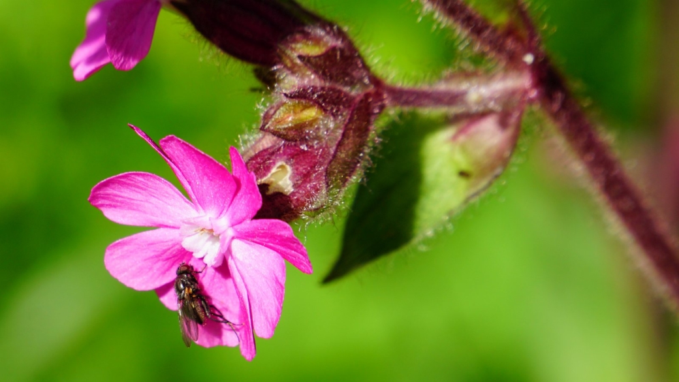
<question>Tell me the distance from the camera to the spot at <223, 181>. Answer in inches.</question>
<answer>3.3 inches</answer>
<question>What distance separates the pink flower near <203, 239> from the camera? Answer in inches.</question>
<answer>3.5 inches</answer>
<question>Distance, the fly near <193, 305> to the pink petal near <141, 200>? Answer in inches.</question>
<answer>0.4 inches</answer>
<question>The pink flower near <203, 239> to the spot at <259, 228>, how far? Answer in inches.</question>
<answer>0.3 inches</answer>
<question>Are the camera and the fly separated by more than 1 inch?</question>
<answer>Yes</answer>
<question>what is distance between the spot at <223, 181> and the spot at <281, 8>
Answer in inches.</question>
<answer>1.0 inches</answer>
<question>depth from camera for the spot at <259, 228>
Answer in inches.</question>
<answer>3.3 inches</answer>
